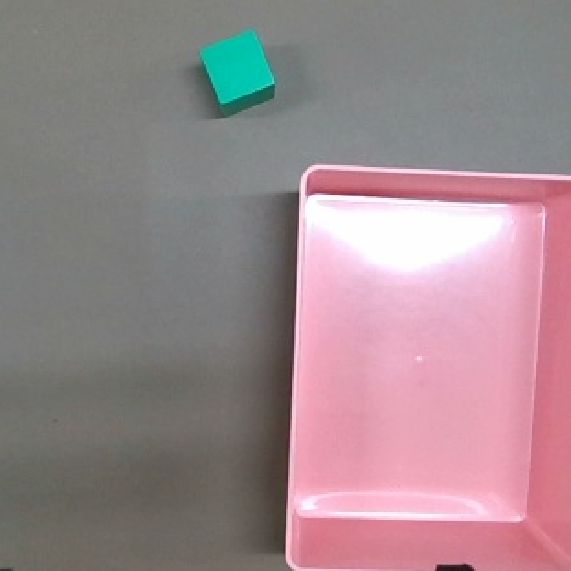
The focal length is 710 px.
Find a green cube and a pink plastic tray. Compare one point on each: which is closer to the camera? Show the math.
Green cube: at (235, 59), depth ~ 58.9 cm
Pink plastic tray: at (450, 287), depth ~ 65.3 cm
Comparison: 58.9 < 65.3
Closer to the camera: green cube
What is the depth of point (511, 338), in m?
0.657
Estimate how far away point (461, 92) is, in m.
0.641
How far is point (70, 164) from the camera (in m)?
0.642
